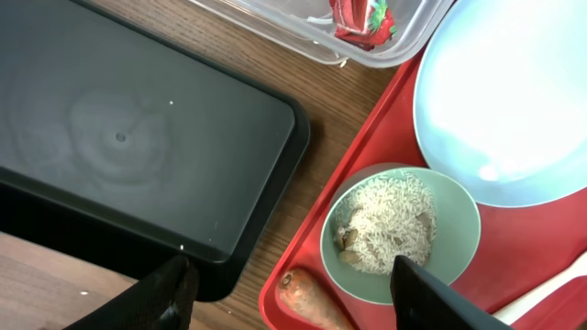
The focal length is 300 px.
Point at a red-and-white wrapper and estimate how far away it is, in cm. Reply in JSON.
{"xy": [360, 16], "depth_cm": 15.3}
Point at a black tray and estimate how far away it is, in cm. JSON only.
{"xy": [120, 137], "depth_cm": 24.2}
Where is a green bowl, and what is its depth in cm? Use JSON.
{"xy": [402, 228], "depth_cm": 24.9}
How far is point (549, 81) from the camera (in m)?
0.229
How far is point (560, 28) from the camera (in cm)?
21.7
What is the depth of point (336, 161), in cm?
25.3
